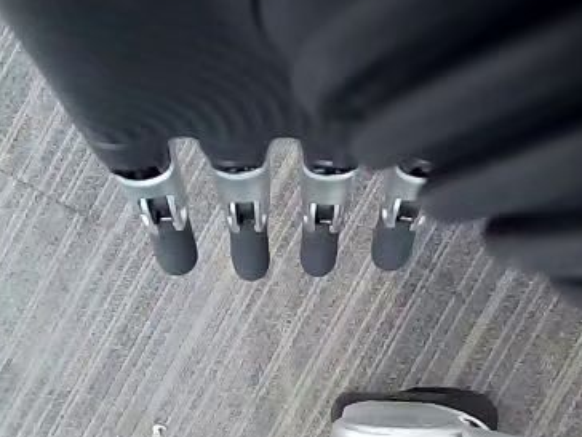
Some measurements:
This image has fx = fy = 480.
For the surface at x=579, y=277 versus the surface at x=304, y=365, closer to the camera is the surface at x=579, y=277.
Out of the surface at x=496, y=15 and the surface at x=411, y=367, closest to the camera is the surface at x=496, y=15.
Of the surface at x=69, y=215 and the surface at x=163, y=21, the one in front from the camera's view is the surface at x=163, y=21.
